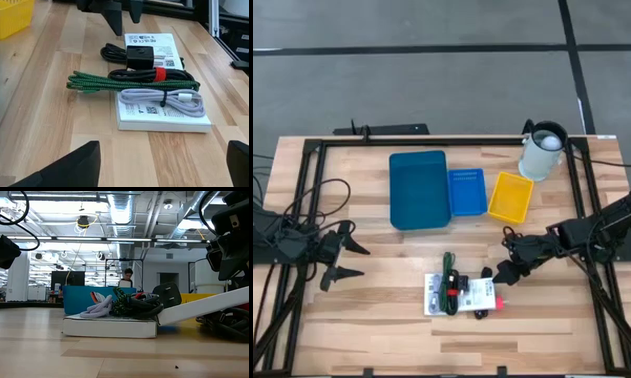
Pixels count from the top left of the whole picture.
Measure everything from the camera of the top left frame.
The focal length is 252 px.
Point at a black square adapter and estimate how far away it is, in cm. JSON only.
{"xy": [141, 52], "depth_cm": 39.0}
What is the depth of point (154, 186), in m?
0.264
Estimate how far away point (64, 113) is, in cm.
32.5
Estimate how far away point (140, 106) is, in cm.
34.1
